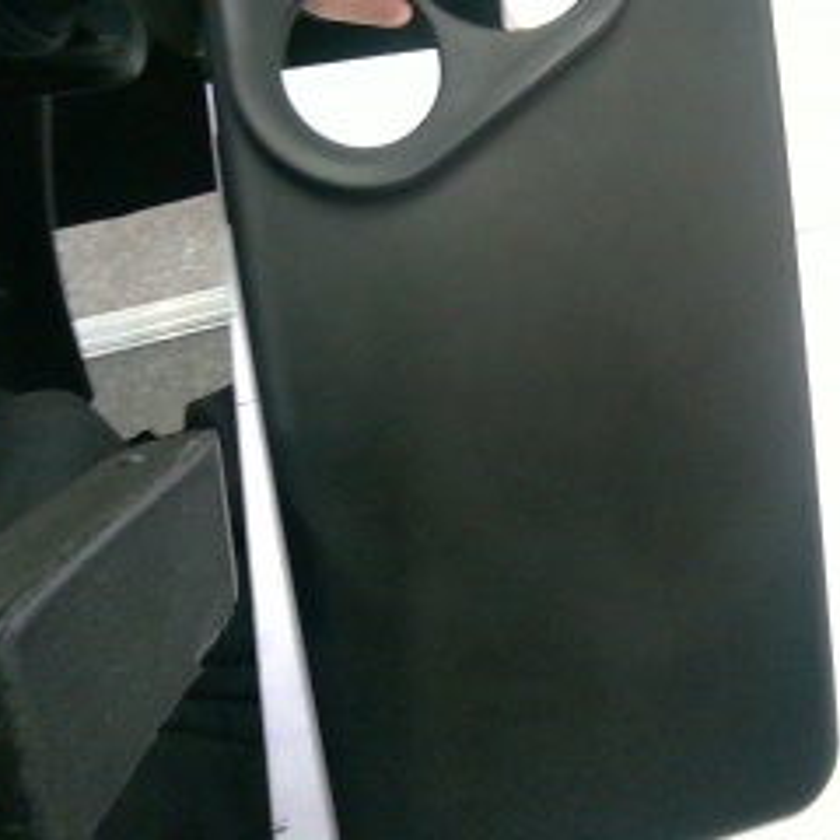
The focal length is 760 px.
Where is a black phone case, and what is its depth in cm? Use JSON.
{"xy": [519, 271], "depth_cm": 10.4}
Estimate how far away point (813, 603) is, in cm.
11.6
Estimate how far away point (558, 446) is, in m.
0.108
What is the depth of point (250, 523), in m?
0.252
